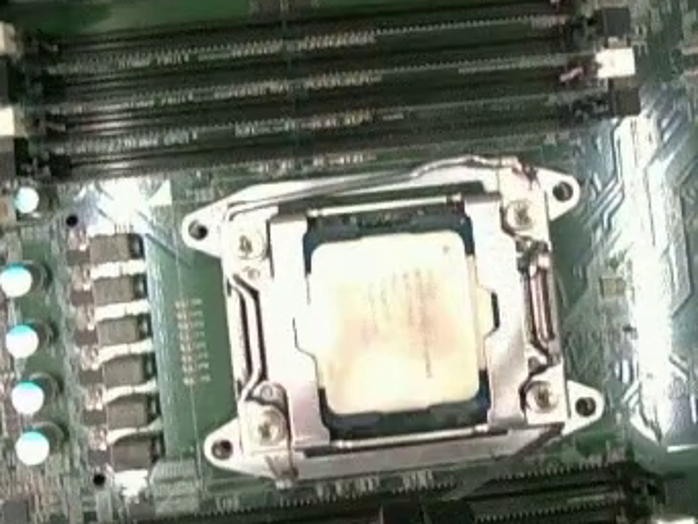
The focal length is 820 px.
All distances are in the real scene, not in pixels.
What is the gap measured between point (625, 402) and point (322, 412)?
79 millimetres

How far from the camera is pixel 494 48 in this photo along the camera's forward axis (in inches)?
8.13

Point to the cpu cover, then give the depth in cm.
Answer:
(258,324), 20.5 cm

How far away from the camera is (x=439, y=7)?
207 millimetres

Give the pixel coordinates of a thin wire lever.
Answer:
[377,175]

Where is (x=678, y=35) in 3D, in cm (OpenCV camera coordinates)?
(8.8, -6.0, 21.0)

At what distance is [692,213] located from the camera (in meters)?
0.211

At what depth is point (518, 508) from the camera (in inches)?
8.27

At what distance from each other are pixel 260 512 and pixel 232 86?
0.356 ft

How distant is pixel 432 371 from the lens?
0.203 meters

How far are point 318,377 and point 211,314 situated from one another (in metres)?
0.032

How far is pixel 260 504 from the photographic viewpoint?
0.210m

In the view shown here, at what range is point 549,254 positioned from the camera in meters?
0.206

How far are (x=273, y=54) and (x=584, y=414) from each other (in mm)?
123

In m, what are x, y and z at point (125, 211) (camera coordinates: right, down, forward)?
(-0.057, -0.013, 0.208)

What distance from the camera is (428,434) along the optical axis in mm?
204
